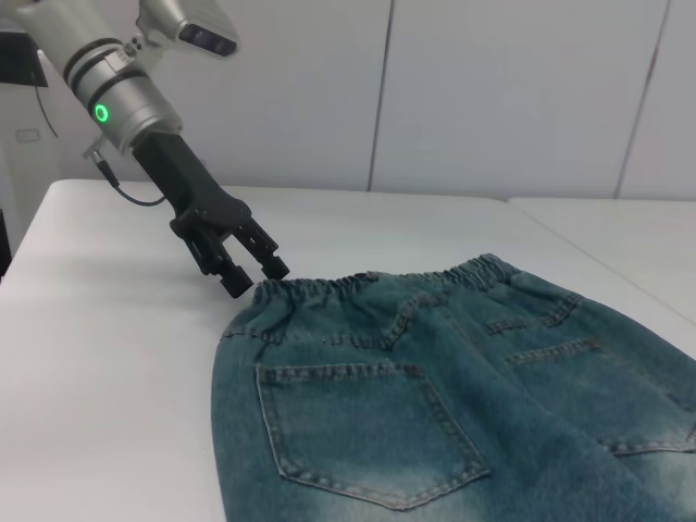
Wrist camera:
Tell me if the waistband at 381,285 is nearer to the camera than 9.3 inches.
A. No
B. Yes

A

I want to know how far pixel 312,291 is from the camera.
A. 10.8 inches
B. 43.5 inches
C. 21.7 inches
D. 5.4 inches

C

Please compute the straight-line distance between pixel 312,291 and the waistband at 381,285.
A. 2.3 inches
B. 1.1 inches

A

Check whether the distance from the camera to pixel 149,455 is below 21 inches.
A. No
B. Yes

B

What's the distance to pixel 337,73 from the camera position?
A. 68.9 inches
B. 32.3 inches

B

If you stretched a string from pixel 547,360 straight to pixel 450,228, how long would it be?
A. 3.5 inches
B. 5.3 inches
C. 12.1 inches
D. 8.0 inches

C

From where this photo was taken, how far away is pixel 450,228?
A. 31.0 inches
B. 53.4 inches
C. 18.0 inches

A

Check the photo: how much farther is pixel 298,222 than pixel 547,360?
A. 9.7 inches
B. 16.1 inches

A

